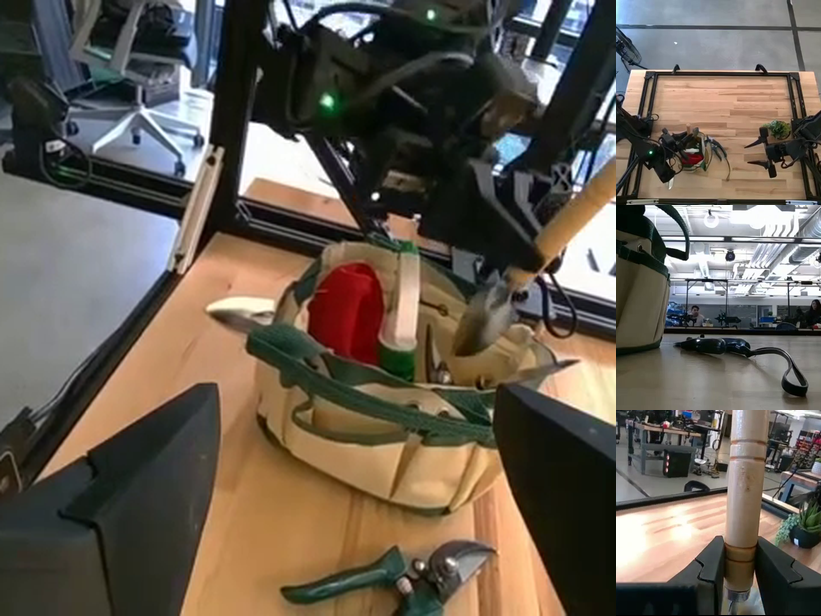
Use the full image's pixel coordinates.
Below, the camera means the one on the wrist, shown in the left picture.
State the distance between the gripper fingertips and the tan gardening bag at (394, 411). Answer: 9 inches
